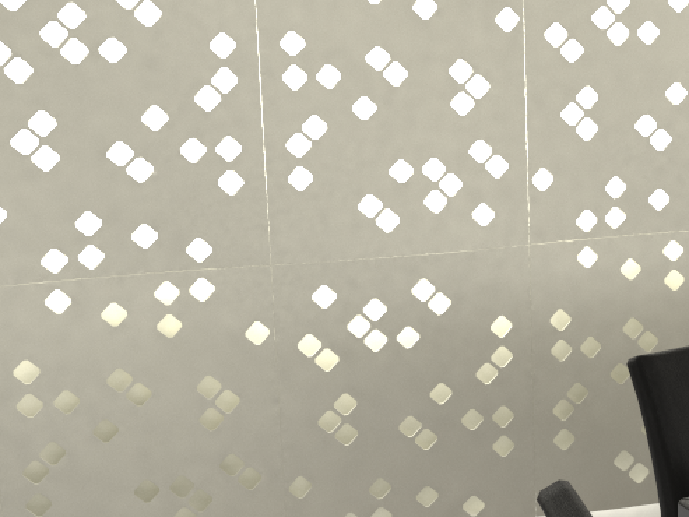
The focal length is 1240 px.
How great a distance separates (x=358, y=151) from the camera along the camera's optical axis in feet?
8.82

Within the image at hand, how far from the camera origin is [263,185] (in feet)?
8.72

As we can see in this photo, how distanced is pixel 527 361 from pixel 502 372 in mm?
66

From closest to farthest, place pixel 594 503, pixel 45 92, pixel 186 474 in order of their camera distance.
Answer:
1. pixel 45 92
2. pixel 186 474
3. pixel 594 503

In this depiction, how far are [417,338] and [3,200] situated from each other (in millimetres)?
954

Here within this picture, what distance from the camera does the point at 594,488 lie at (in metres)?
2.91

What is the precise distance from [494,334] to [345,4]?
81cm

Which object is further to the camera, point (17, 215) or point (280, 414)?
point (280, 414)

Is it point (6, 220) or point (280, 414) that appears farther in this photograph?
point (280, 414)

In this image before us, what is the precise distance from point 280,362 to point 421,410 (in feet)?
1.14

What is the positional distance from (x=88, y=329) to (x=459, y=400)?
840 millimetres

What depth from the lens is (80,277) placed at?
262cm

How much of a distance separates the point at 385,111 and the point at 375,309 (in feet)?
1.48

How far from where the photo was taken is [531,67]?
2.76 meters

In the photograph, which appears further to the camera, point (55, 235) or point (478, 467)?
point (478, 467)

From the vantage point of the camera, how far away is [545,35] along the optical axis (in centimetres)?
282

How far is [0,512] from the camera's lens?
2623mm

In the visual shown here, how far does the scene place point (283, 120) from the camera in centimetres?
265

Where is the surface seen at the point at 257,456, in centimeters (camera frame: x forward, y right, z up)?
(273, -19, -43)

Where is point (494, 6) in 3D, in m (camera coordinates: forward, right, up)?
(2.73, 0.33, 0.56)

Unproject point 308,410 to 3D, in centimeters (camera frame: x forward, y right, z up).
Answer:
(275, -8, -34)

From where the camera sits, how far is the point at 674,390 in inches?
66.3

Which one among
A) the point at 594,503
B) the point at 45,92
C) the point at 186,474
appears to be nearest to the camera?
the point at 45,92
